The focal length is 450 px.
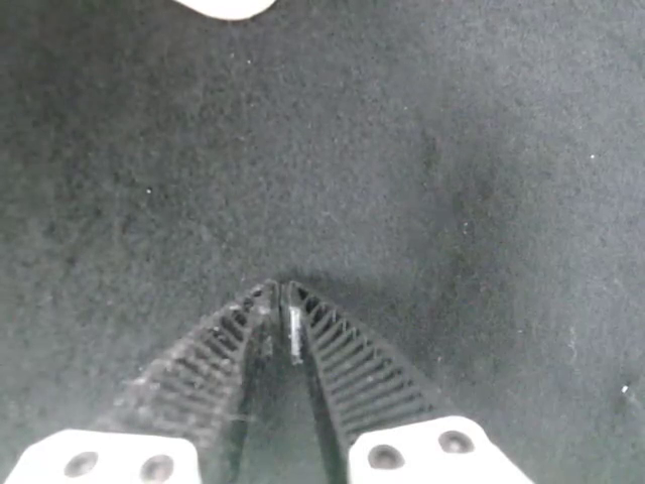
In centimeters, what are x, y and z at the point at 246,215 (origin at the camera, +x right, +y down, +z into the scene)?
(-2.6, -0.8, 12.8)

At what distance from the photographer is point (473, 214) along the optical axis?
14.8cm

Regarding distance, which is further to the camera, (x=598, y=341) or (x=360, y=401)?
(x=598, y=341)

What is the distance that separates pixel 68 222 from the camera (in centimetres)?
11.6

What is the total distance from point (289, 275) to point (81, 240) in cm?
5.5

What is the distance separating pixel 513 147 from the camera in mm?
153

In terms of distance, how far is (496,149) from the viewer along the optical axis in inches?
5.96

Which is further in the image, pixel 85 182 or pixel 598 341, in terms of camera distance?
pixel 598 341

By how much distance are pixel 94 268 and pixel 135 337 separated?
2.1 cm

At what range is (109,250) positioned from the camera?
0.118 metres

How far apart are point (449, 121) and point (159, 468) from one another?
0.124 m

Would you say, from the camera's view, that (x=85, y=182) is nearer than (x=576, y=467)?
Yes

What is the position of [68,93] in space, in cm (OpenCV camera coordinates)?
(-6.9, -3.8, 11.6)

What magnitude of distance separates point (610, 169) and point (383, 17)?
0.097 meters

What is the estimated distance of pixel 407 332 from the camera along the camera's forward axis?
14.0 cm

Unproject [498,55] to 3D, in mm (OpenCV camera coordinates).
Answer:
(53, -63, 153)

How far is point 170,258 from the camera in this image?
0.122 m

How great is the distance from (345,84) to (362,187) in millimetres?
31

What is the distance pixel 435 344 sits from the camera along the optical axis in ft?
0.467

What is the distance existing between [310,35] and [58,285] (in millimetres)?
97

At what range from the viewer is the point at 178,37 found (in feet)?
0.408
